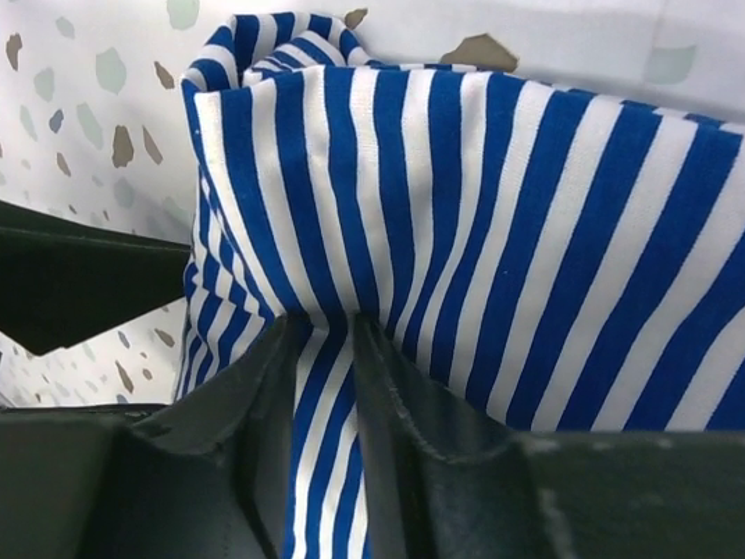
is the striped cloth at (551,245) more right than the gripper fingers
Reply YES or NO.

YES.

